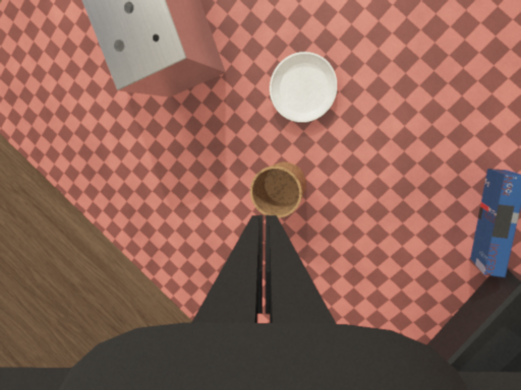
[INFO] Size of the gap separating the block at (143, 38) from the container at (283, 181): 3.3 inches
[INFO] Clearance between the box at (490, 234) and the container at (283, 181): 5.1 inches
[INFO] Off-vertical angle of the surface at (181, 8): 0°
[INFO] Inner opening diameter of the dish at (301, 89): 2.0 inches
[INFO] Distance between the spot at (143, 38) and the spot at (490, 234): 10.4 inches
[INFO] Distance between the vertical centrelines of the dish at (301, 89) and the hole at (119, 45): 4.5 inches
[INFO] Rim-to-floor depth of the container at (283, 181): 1.4 inches
